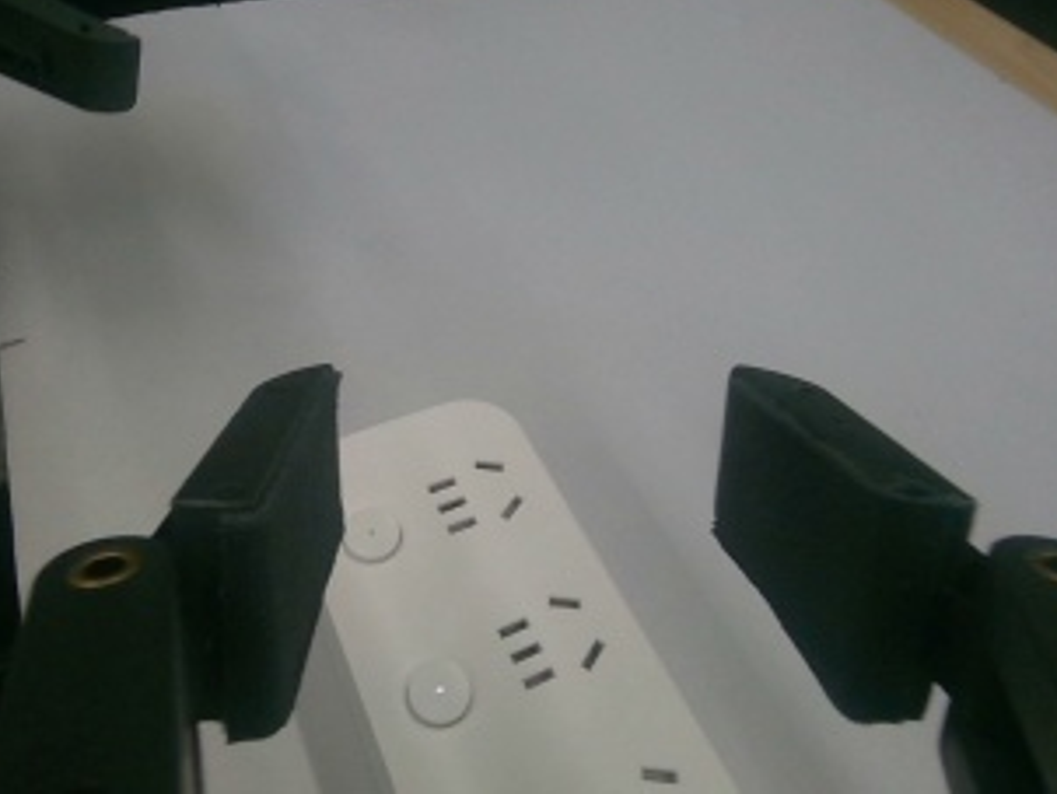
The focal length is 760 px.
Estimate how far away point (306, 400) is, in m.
0.09
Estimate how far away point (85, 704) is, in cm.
5.1
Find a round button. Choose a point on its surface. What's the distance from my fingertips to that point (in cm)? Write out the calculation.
Where the fingertips would meet: pixel (507, 418), depth ~ 11.2 cm
Round button: pixel (439, 690), depth ~ 17.1 cm
Ahead = object depth - fingertip depth = 17.1 - 11.2 = 5.9 cm
Right of the fingertips ~ -1.1 cm
Down from the fingertips ~ 6.5 cm
Total distance = sqrt(ahead**2 + right**2 + down**2) = sqrt(5.9**2 + (-1.1)**2 + 6.5**2) = 8.8 cm
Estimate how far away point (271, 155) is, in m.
0.34
